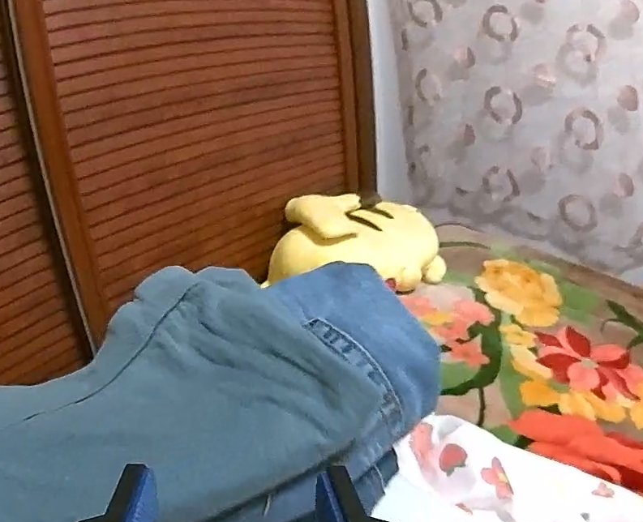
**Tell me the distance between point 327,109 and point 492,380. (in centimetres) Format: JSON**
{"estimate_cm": 62.0}

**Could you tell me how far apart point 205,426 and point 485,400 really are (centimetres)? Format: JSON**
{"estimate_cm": 59.2}

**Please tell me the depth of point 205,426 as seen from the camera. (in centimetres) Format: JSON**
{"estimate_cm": 17.6}

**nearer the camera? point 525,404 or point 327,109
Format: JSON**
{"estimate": "point 525,404"}

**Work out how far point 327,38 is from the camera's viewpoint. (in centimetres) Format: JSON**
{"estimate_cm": 98.4}

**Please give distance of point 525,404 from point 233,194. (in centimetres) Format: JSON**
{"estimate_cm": 58.6}

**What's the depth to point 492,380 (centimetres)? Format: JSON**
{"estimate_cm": 72.7}

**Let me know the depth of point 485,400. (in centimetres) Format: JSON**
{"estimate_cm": 68.2}

